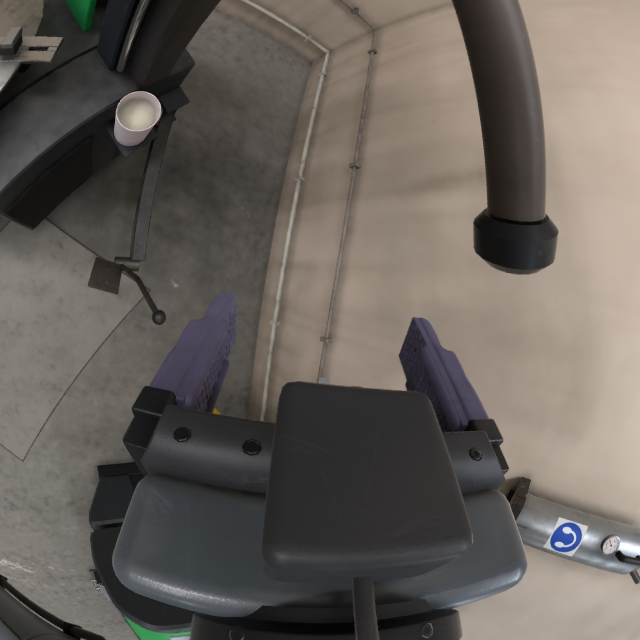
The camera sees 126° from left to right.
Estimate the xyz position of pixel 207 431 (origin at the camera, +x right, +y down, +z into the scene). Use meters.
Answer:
(-0.028, 0.028, 0.065)

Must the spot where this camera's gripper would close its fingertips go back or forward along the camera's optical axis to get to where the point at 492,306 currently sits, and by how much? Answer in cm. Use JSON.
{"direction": "forward", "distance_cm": 61.7}

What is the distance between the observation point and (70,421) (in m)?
0.961

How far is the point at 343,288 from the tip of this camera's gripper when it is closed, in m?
1.063

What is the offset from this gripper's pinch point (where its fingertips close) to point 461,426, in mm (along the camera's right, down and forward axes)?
(49, 35, -67)

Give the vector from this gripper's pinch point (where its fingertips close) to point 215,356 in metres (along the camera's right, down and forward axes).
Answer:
(-0.047, 0.012, -0.039)

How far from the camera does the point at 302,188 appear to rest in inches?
56.70

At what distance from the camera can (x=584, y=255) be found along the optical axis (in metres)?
0.563

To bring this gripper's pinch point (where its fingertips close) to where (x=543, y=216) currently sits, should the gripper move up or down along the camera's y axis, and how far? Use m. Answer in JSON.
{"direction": "up", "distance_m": 0.072}

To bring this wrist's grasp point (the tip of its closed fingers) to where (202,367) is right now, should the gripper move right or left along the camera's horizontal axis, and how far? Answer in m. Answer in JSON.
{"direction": "left", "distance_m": 0.044}

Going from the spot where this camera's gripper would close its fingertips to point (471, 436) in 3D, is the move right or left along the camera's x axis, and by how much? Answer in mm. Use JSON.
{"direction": "right", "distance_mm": 44}

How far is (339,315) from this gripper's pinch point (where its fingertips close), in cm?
106.3

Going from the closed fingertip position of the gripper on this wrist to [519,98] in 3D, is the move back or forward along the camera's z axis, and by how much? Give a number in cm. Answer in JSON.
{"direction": "back", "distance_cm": 5.5}

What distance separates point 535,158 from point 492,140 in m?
0.029

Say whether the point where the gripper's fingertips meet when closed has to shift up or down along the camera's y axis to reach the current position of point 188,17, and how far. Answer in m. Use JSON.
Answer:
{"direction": "up", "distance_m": 0.568}

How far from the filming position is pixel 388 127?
105.4 cm

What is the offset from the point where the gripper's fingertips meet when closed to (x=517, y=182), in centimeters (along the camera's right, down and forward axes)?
(11.9, -8.7, -2.3)

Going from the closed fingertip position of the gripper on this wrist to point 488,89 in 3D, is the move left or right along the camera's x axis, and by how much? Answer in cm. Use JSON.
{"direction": "right", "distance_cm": 9.7}

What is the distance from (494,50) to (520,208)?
0.100 m

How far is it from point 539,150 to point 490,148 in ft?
0.106
